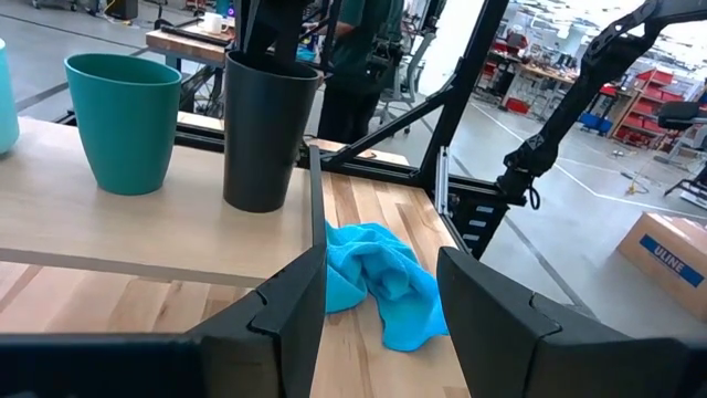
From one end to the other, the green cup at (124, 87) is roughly 11.7 centimetres.
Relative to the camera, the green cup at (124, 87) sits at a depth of 25.1 centimetres.
